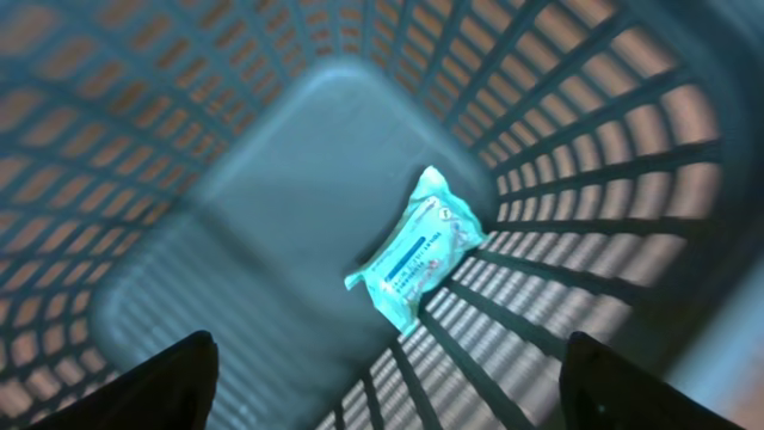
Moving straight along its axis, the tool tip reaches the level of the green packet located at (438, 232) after 22.4cm.
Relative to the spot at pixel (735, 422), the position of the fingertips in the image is higher.
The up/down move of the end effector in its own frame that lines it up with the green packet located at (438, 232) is 8.7cm down.
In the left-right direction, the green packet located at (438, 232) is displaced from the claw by 4.7cm right.
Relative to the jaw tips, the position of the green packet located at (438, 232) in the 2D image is higher.
